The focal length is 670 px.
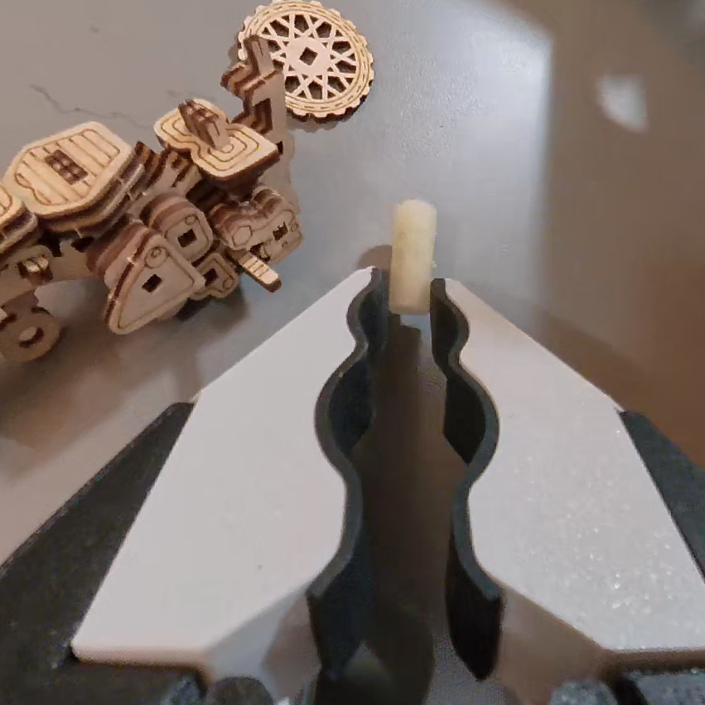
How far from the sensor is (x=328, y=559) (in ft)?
0.242

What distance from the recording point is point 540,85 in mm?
186

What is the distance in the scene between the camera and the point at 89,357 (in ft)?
0.462

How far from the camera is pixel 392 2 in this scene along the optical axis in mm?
180

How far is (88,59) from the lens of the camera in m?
0.156

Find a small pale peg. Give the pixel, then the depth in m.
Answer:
(412,257), 0.148 m

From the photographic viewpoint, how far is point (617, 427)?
3.46 inches

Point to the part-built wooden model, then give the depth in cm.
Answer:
(73, 235), 11.4 cm

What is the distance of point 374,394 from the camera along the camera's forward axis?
0.152m

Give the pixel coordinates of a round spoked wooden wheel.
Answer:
[306,70]

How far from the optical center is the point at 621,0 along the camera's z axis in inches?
7.93
